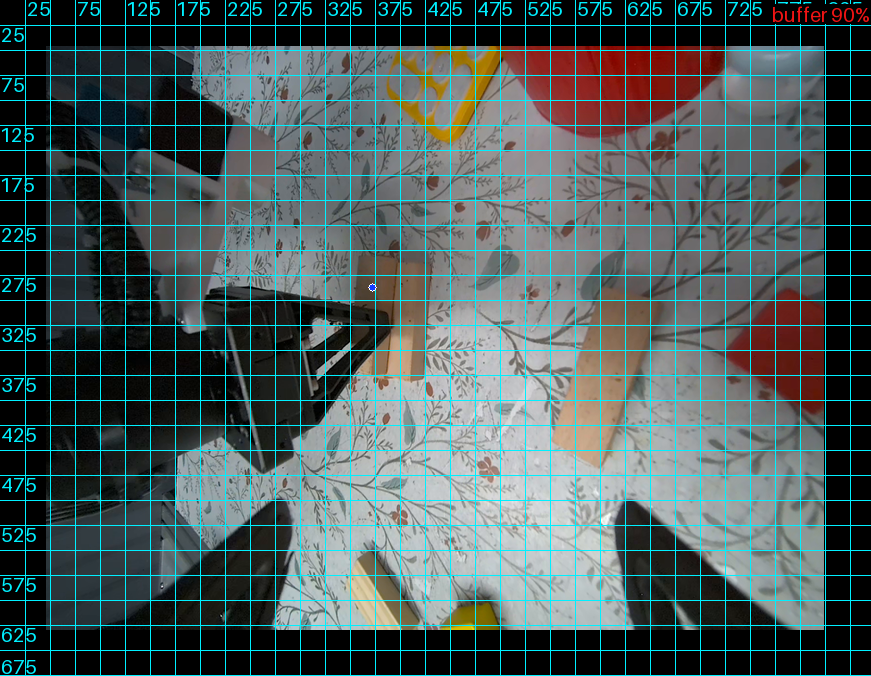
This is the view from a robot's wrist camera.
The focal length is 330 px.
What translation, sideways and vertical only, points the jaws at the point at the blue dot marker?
5.3 cm left; 1.2 cm up.
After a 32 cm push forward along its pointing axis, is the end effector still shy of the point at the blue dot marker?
Nope.
